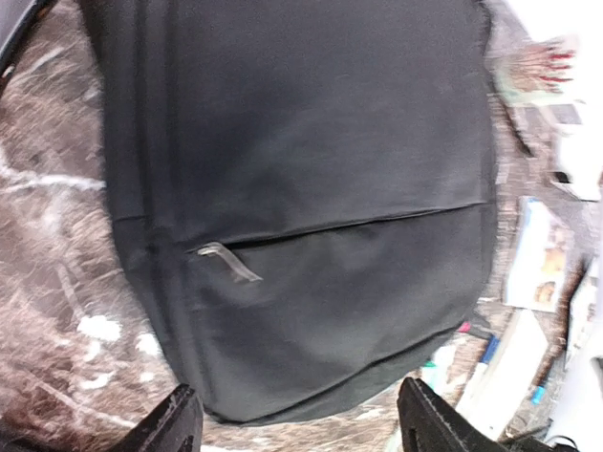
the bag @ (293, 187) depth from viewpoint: 181 mm
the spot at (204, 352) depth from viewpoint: 161 mm
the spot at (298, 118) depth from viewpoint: 176 mm
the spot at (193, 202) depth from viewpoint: 161 mm
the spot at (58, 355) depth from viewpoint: 172 mm
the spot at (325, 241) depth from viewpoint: 194 mm
